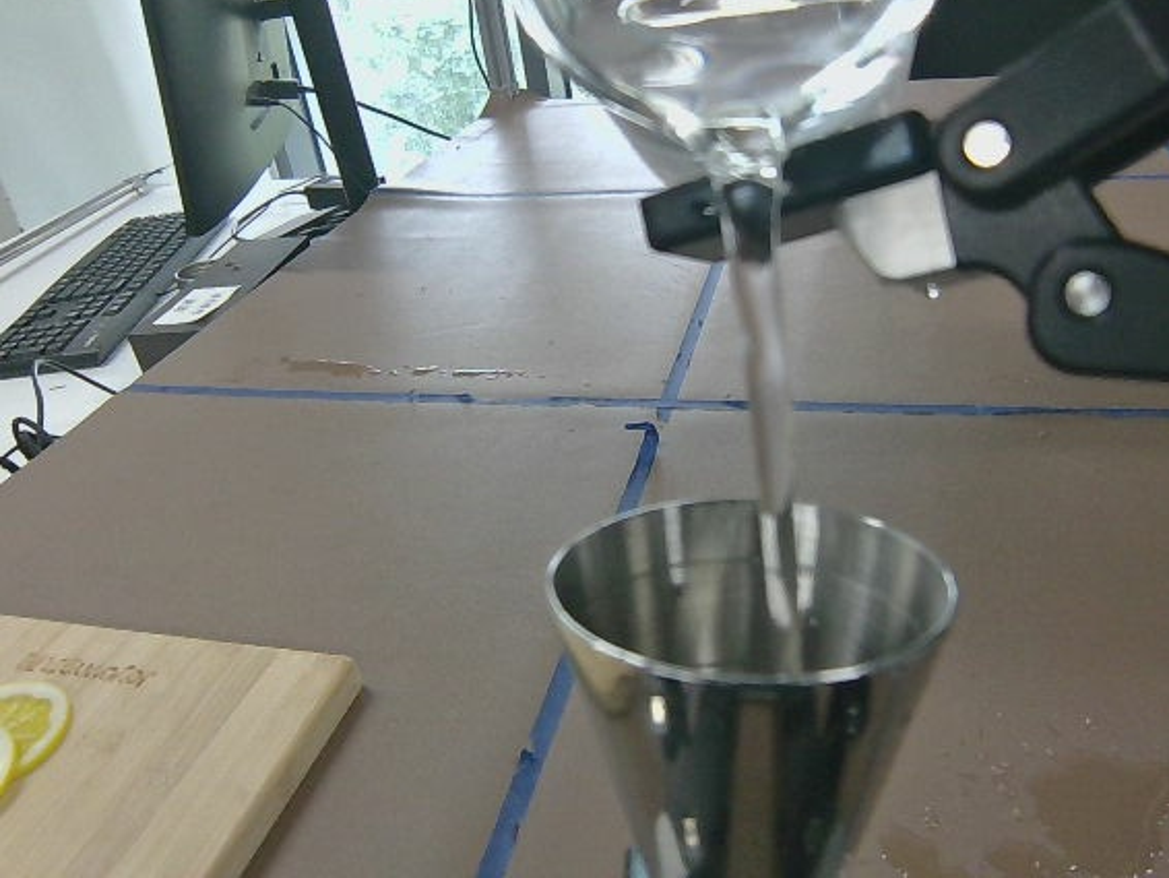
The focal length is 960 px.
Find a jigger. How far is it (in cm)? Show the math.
Location: (728, 765)
Edges: (583, 688), (920, 688)
Span in the image = 920 − 583 = 337 px
True span ≈ 6.7 cm
Depth = focal length × true span / span in the image = 960 × 6.7 / 337 = 19.1 cm
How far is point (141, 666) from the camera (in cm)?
41.7
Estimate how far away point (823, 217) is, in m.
0.125
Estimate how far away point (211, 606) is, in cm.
47.4
